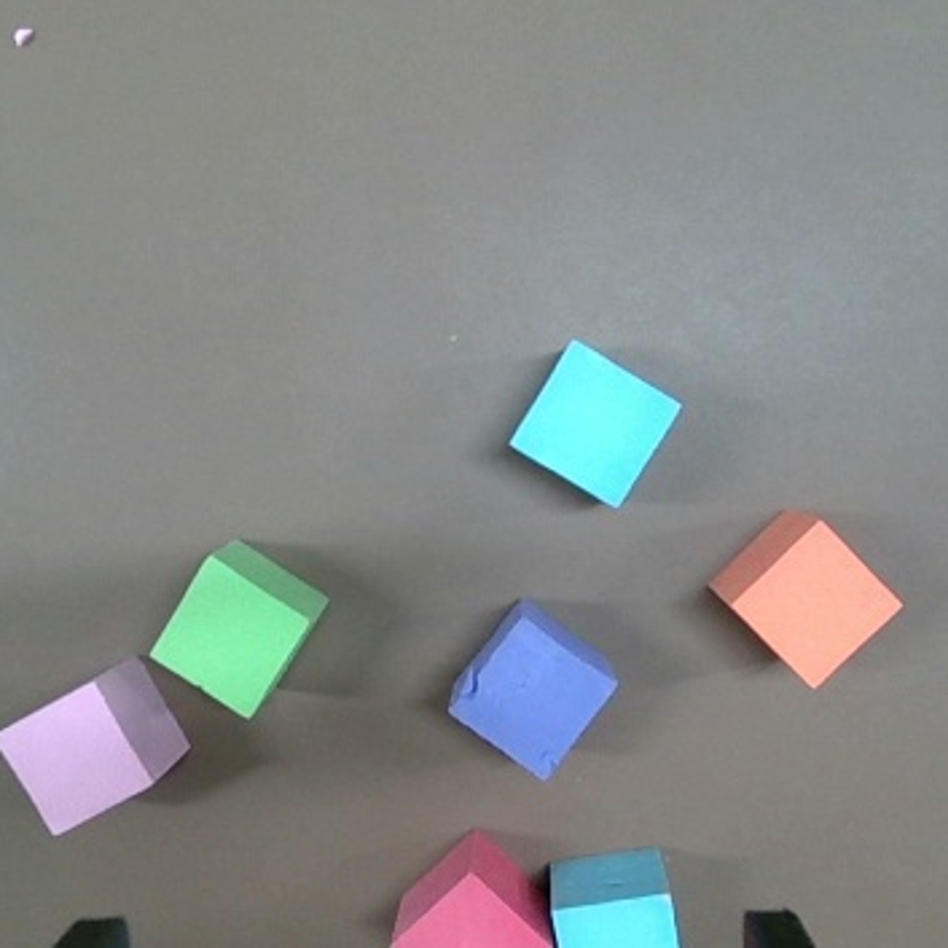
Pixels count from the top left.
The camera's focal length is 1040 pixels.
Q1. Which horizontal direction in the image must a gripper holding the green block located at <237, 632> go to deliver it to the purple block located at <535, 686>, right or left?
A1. right

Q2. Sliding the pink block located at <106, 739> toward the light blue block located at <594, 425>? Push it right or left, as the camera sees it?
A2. right

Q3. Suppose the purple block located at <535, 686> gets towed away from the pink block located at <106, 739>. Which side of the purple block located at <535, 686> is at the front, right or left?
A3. right

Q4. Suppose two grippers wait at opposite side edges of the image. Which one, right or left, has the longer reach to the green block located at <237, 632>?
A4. right

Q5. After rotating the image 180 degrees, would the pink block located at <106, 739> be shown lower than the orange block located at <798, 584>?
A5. no

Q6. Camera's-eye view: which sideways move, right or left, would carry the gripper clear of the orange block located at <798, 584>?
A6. left

